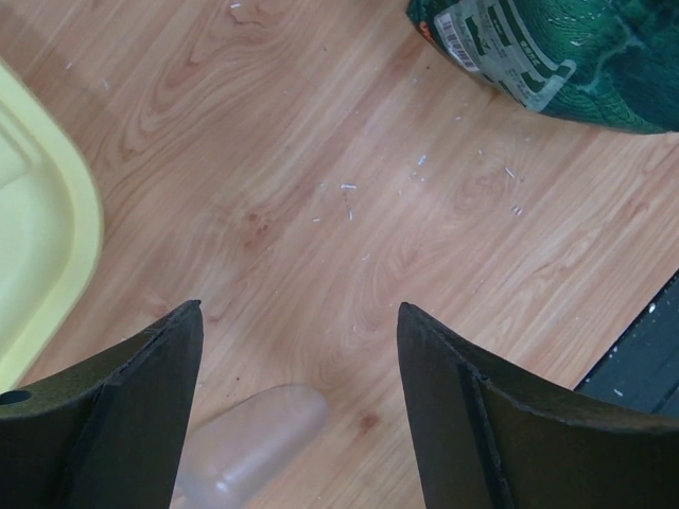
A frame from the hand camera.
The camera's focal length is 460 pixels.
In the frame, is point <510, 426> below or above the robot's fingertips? Below.
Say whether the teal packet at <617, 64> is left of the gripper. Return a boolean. False
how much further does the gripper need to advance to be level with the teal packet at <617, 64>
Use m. 0.120 m.
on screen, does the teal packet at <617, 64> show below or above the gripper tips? Above.
